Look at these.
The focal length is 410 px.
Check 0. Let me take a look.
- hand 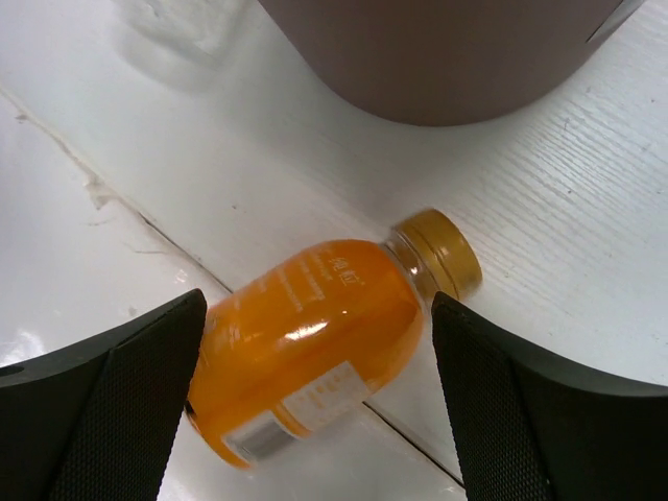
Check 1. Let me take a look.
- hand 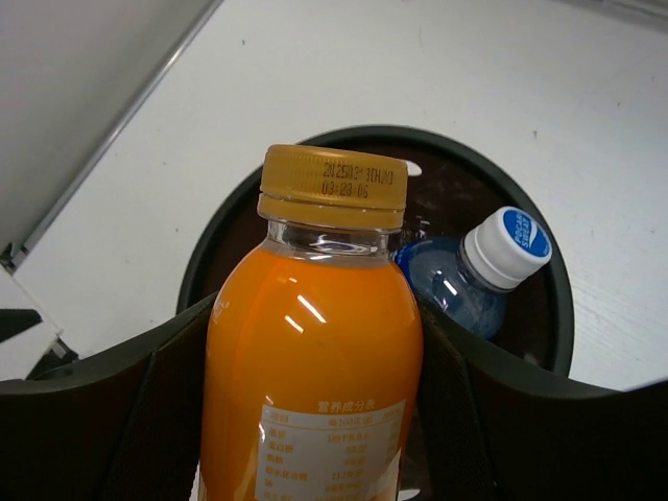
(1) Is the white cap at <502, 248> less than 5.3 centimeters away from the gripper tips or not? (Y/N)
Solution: N
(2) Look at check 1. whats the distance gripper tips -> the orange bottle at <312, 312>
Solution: 5 centimeters
